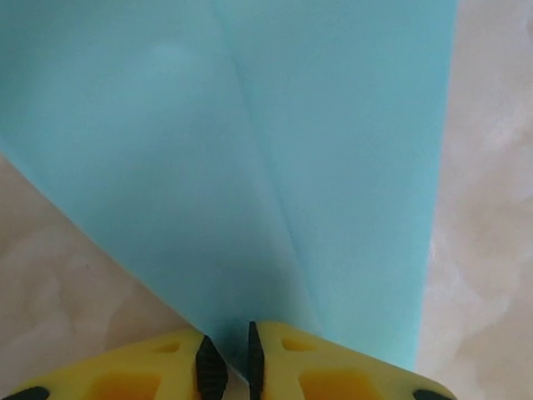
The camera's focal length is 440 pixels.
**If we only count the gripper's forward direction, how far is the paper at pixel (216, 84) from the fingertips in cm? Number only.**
1.3

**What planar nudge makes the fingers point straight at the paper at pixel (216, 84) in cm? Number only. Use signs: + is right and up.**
[-0.3, 5.2]

